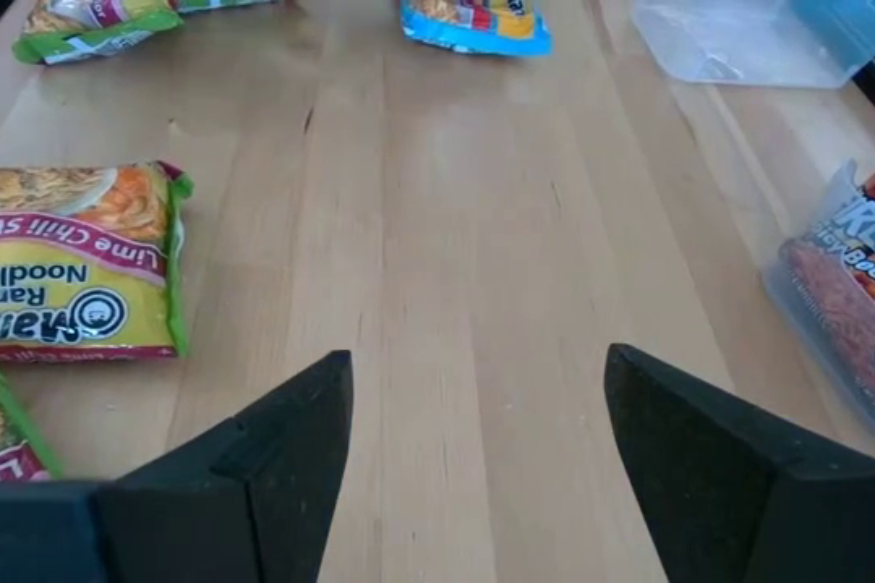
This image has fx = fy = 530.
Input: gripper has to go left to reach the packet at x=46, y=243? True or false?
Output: true
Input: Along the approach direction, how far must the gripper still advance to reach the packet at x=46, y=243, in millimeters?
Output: 126 millimeters
